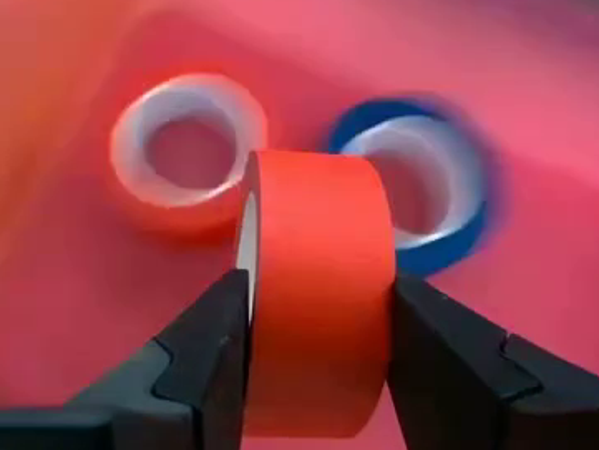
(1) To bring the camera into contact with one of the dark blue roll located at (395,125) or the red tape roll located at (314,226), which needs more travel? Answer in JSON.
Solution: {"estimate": "the dark blue roll"}
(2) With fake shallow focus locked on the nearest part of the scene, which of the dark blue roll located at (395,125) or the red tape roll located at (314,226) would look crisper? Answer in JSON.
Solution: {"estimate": "the red tape roll"}
